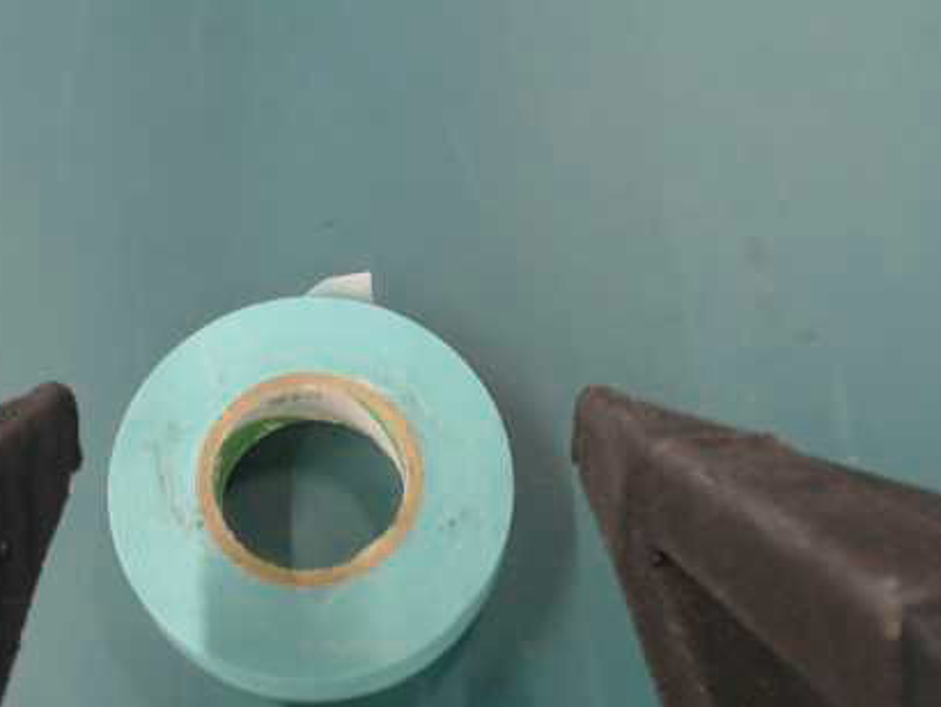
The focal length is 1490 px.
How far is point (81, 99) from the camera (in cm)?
23.8
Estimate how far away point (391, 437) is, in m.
0.20
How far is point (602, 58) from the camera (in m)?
0.23
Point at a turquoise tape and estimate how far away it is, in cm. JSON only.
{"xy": [345, 639], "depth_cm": 18.6}
